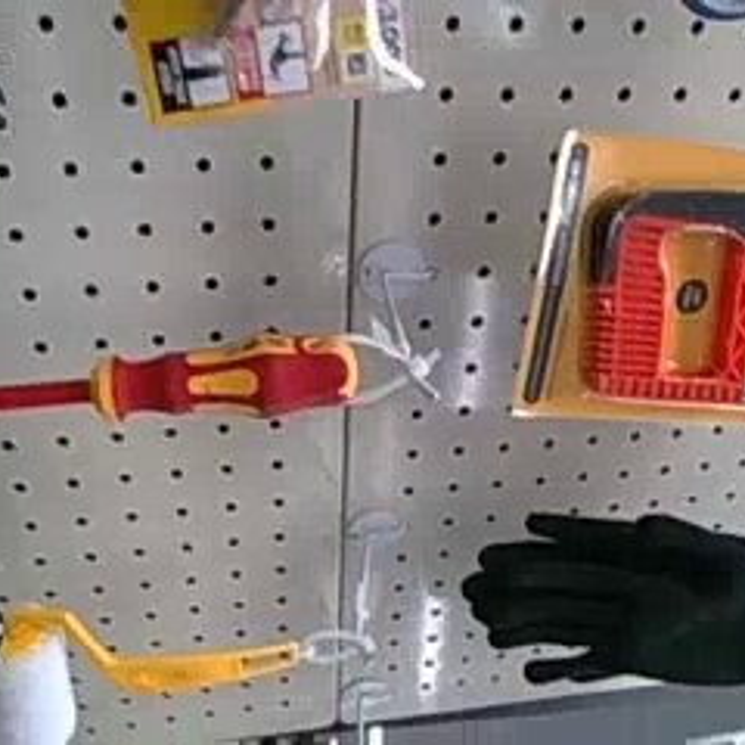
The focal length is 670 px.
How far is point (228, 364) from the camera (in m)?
0.26
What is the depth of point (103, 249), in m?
0.32
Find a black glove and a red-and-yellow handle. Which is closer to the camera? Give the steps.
Black glove: at (653, 591), depth ≈ 36.5 cm
Red-and-yellow handle: at (274, 377), depth ≈ 25.2 cm
Compare the depths: 25.2 < 36.5
Answer: red-and-yellow handle
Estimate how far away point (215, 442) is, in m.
0.38
